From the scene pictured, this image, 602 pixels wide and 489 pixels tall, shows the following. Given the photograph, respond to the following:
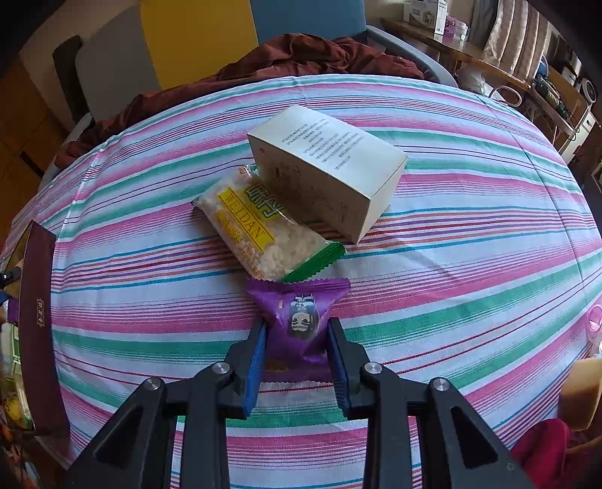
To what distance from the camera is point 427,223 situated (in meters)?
0.157

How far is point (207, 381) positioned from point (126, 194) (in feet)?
0.784

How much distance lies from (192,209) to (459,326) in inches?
8.90

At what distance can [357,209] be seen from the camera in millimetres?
124

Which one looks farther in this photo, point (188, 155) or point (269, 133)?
point (188, 155)

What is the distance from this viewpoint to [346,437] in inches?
4.20

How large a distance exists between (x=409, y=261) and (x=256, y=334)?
113 mm

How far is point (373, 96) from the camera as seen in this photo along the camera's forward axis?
22.9cm

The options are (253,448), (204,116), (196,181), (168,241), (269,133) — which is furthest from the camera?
(204,116)

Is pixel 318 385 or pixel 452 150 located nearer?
pixel 318 385

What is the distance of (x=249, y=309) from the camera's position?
14.5 cm

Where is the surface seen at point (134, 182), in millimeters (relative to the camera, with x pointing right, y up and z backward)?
(-186, 92, -207)

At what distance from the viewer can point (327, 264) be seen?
144mm

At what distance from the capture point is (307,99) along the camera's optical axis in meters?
0.232

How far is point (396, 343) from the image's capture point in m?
0.128

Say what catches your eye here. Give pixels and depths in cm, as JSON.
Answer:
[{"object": "striped tablecloth", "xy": [470, 263], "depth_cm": 14.1}, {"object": "beige carton", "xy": [327, 169], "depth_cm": 12.0}, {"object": "rice cracker packet", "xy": [260, 230], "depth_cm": 14.2}, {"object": "purple snack packet", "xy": [299, 320], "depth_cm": 11.0}]

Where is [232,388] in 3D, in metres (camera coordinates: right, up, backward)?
(-0.023, -0.045, -0.072)

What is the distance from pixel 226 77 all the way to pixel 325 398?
0.555 meters
